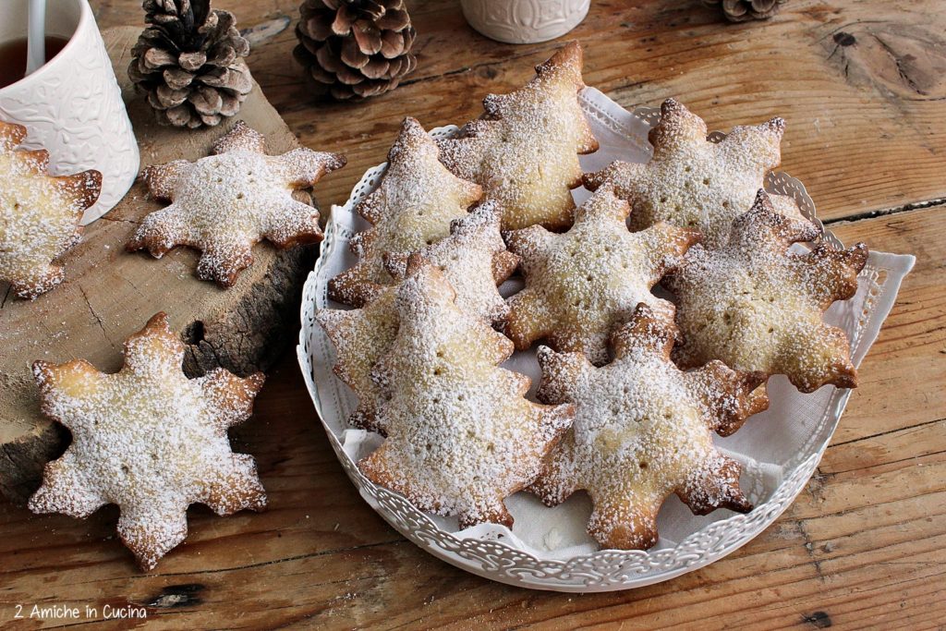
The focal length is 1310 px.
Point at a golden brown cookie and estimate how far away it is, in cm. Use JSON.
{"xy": [455, 410], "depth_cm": 47.5}
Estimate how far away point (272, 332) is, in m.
0.544
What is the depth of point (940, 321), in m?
0.555
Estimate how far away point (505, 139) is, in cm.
57.3
